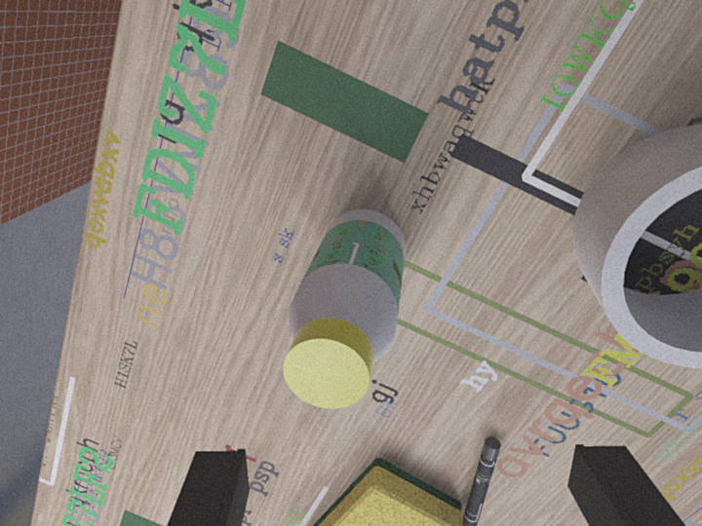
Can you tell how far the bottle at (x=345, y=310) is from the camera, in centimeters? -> I'd estimate 17.9cm.
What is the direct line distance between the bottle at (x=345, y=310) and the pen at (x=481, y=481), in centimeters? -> About 19.8cm, straight-line.
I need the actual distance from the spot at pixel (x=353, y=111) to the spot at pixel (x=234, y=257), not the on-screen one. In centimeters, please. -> Around 10.5cm, point to point.
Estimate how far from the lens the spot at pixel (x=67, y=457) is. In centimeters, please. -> I'd estimate 37.9cm.
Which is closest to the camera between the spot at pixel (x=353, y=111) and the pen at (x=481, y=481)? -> The spot at pixel (x=353, y=111).
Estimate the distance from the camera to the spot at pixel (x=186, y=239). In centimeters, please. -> Maybe 27.6cm.
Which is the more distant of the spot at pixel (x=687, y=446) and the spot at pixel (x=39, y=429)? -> The spot at pixel (x=39, y=429) lies farther out.
